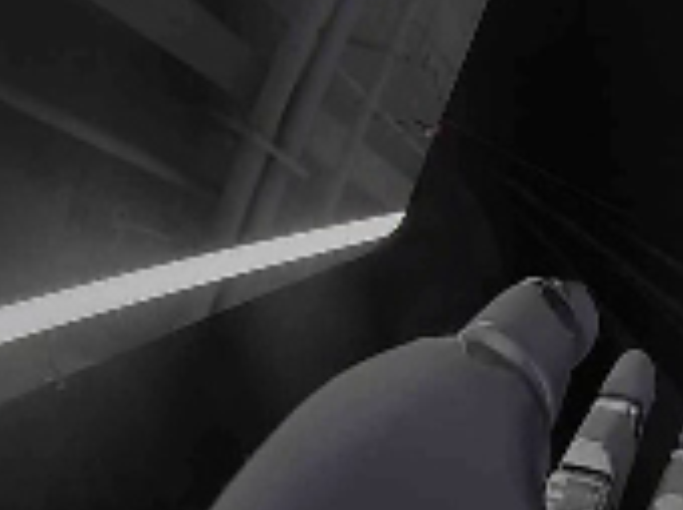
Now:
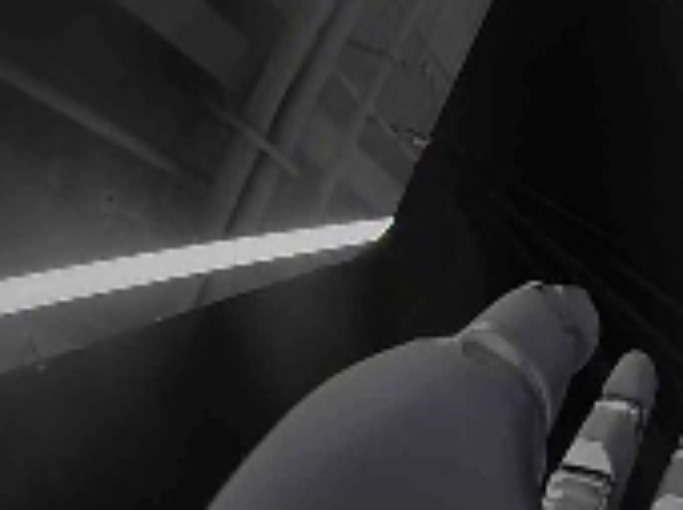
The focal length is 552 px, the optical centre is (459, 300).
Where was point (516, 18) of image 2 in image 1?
[518, 1]
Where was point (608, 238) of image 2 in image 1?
[623, 214]
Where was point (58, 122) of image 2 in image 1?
[64, 142]
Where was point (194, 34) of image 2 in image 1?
[196, 44]
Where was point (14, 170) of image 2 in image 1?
[23, 194]
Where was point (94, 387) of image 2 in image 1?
[116, 401]
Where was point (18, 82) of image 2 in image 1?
[22, 106]
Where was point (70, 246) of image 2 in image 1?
[83, 266]
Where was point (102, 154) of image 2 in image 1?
[110, 171]
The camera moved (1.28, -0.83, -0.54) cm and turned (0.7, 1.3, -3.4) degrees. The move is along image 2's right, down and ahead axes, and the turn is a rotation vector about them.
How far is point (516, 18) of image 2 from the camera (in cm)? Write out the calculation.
Same point in image 1: (518, 1)
Lens distortion: too large to triangulate
Depth: about 160.1 cm
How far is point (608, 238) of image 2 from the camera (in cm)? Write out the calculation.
Same point in image 1: (623, 214)
Lens distortion: too large to triangulate
Depth: about 129.7 cm
